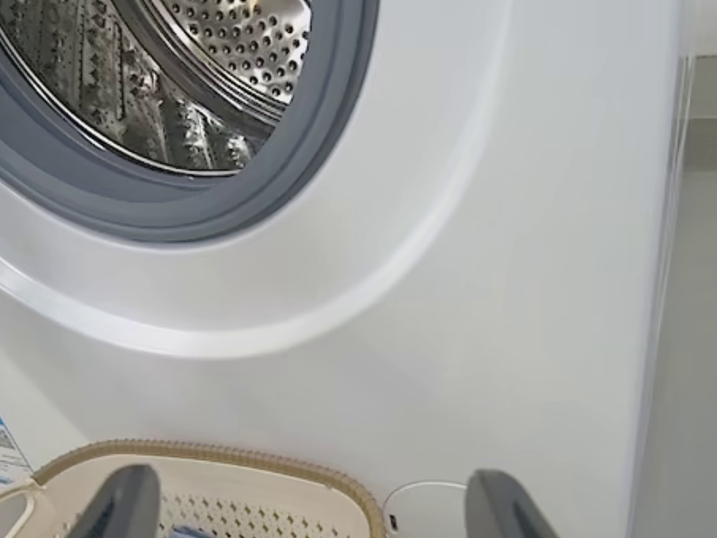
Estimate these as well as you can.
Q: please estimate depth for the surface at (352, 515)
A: Roughly 49 centimeters from the viewpoint.
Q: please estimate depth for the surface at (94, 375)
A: Roughly 55 centimeters from the viewpoint.
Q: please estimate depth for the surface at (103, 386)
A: Roughly 55 centimeters from the viewpoint.
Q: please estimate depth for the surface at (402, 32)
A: Roughly 36 centimeters from the viewpoint.
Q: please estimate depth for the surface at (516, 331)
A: Roughly 40 centimeters from the viewpoint.
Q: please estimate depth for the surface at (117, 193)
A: Roughly 48 centimeters from the viewpoint.
